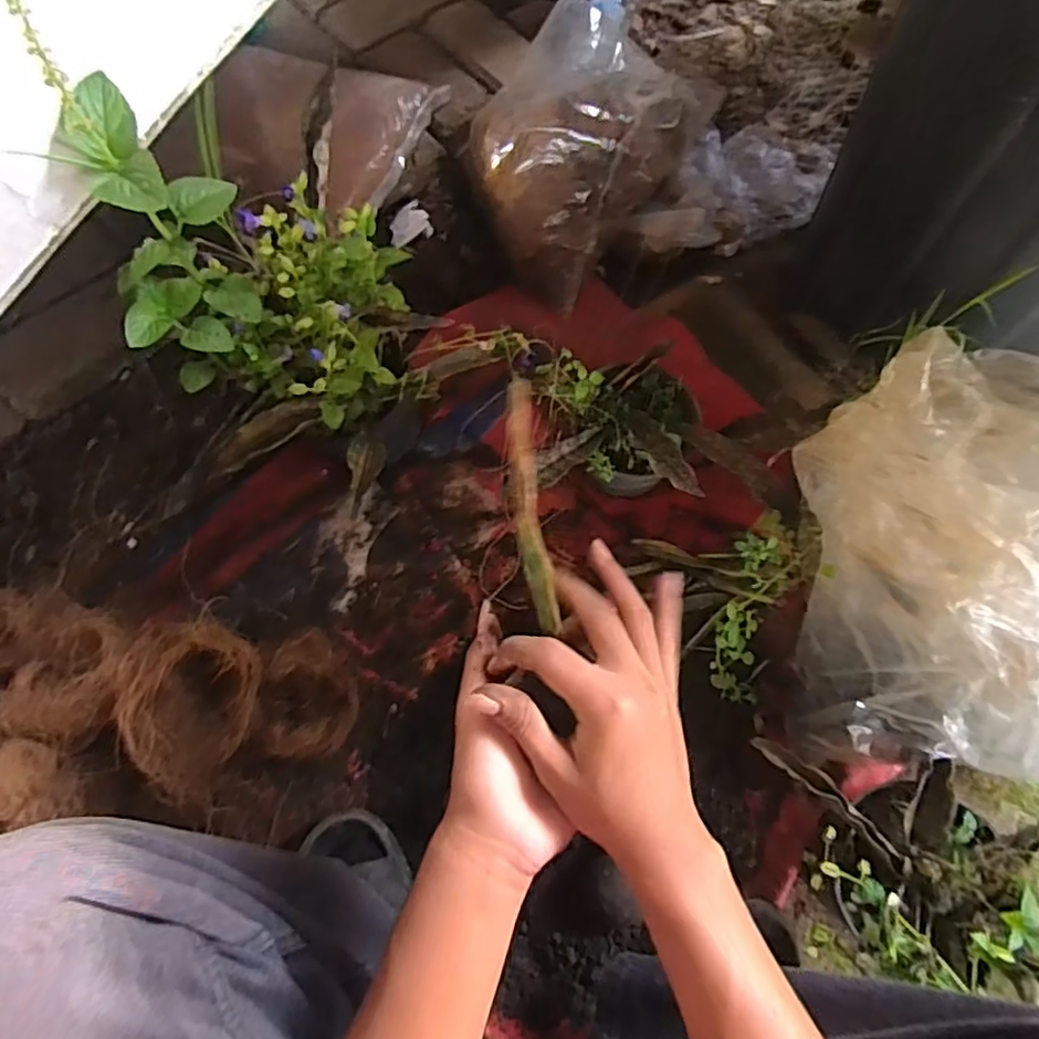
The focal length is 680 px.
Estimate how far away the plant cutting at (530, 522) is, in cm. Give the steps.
Opposite edges: (512, 379), (546, 634)
Physical size ≈ 13.2 cm
Size in the image = √((546 - 512)² + (634 - 379)²) = 257 px
Depth = focal length × physical size / size in the image = 680 × 13.2 / 257 = 34.9 cm
